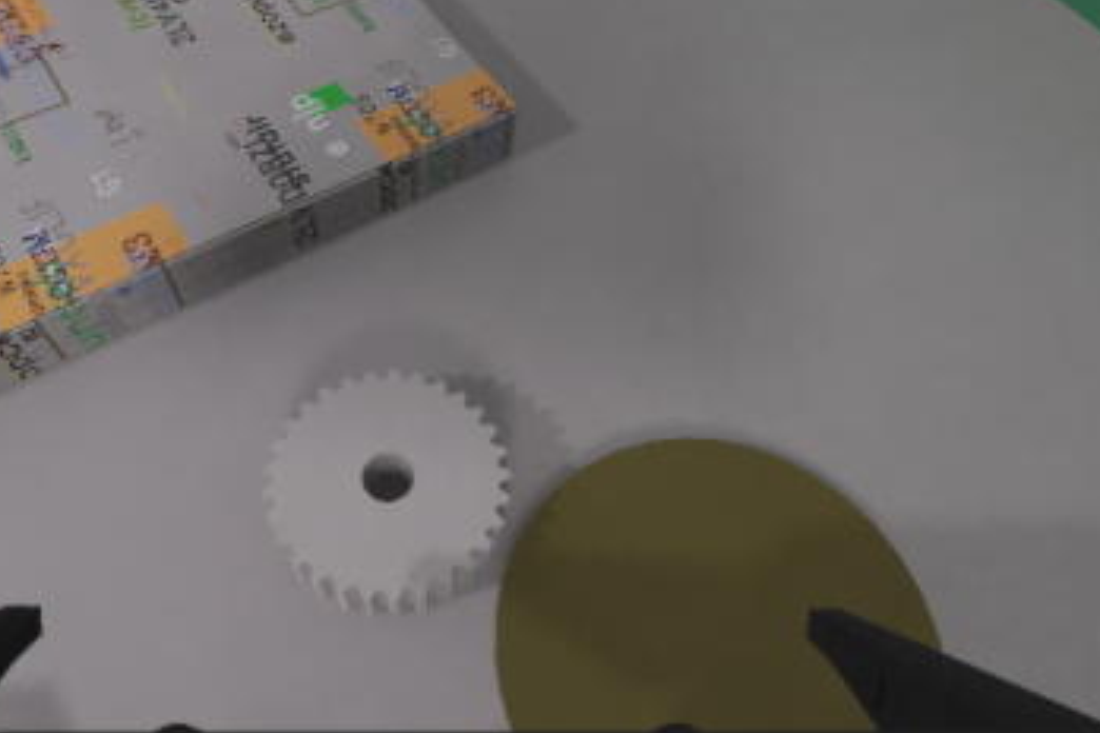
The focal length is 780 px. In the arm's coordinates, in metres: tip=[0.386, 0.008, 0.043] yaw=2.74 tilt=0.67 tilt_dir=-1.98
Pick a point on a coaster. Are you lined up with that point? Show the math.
Coaster: at (690, 595)
Going straight down, the gripper lands at: (429, 679)
Offset right in the image ≈ 0.055 m
Offset up in the image ≈ 0.017 m
Image right, in the arm's axes = (cos(yaw), sin(yaw)) = (cos(2.74), sin(2.74)) = (-0.920, 0.391)
Image up, in the arm's axes = (-sin(yaw), cos(yaw)) = (-0.391, -0.920)
Move = offset right · image right + offset up · image up = 0.055 · (-0.920, 0.391) + 0.017 · (-0.391, -0.920) = (-0.057, 0.006) m
Goal = tip + move = (0.386, 0.008) + (-0.057, 0.006) = (0.329, 0.014) m
Length of the move = √((-0.057)² + 0.006²) = 0.057 m
Lined up (within 0.02 m)? 0.057 ≥ 0.02, so no
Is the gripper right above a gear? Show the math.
Gear: at (384, 450)
Going straight down, the gripper lands at: (429, 679)
Offset right in the image ≈ -0.011 m
Offset up in the image ≈ 0.044 m
Image right, in the arm's axes = (cos(yaw), sin(yaw)) = (cos(2.74), sin(2.74)) = (-0.920, 0.391)
Image up, in the arm's axes = (-sin(yaw), cos(yaw)) = (-0.391, -0.920)
Move = offset right · image right + offset up · image up = -0.011 · (-0.920, 0.391) + 0.044 · (-0.391, -0.920) = (-0.007, -0.045) m
Goal = tip + move = (0.386, 0.008) + (-0.007, -0.045) = (0.379, -0.037) m
Length of the move = √((-0.007)² + (-0.045)²) = 0.046 m
Lined up (within 0.02 m)? 0.046 ≥ 0.02, so no
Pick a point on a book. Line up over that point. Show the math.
Book: at (61, 150)
Going straight down, the gripper lands at: (429, 679)
Offset right in the image ≈ -0.095 m
Offset up in the image ≈ 0.124 m
Image right, in the arm's axes = (cos(yaw), sin(yaw)) = (cos(2.74), sin(2.74)) = (-0.920, 0.391)
Image up, in the arm's axes = (-sin(yaw), cos(yaw)) = (-0.391, -0.920)
Move = offset right · image right + offset up · image up = -0.095 · (-0.920, 0.391) + 0.124 · (-0.391, -0.920) = (0.039, -0.151) m
Goal = tip + move = (0.386, 0.008) + (0.039, -0.151) = (0.425, -0.143) m
Length of the move = √(0.039² + (-0.151)²) = 0.156 m
Lined up to begin with (within 0.02 m)? 0.156 ≥ 0.02, so no
